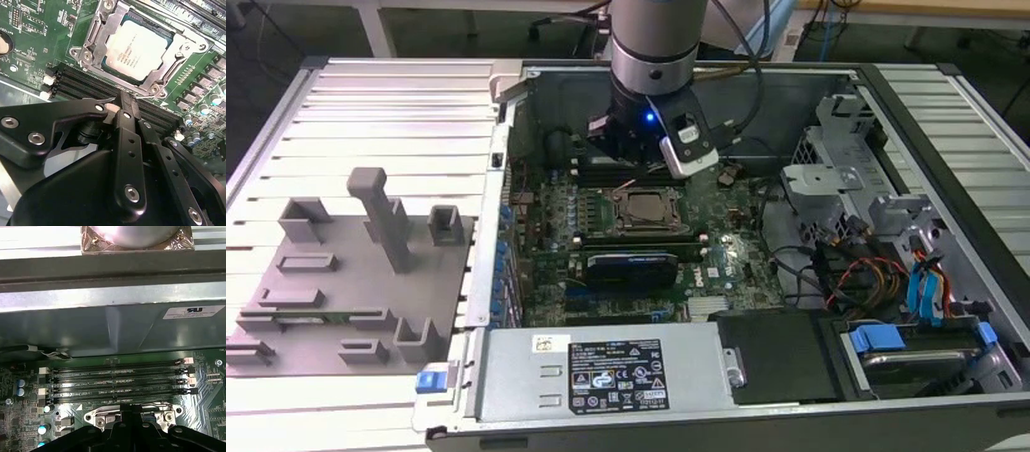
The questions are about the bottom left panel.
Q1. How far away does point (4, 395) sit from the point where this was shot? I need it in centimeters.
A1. About 20.2 centimeters

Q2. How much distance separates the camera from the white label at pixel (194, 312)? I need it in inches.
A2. About 4.0 inches

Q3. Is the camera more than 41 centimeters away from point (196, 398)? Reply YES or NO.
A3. NO

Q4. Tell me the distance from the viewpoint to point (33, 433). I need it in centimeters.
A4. About 19.2 centimeters

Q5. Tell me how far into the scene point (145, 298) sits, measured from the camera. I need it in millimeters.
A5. About 62 millimeters

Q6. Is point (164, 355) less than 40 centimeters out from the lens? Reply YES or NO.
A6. YES

